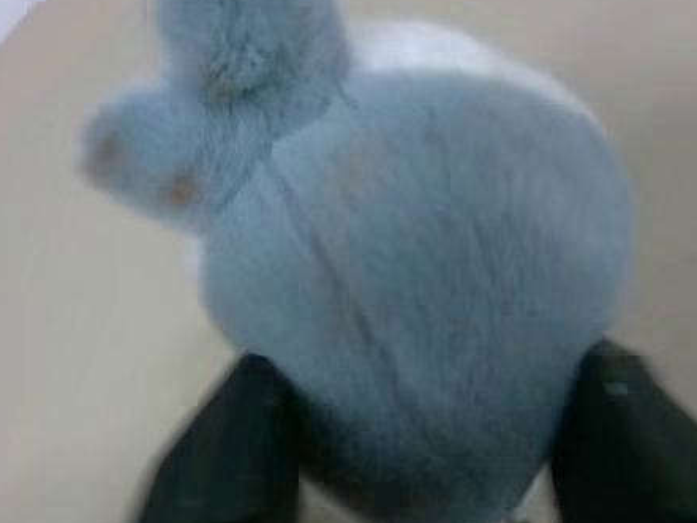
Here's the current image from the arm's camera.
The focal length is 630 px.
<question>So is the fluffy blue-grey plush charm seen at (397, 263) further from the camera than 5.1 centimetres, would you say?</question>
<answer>yes</answer>
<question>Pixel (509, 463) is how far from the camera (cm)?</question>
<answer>7.7 centimetres.</answer>
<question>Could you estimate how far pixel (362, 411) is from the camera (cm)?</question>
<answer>The camera is 7.4 centimetres from pixel (362, 411).</answer>
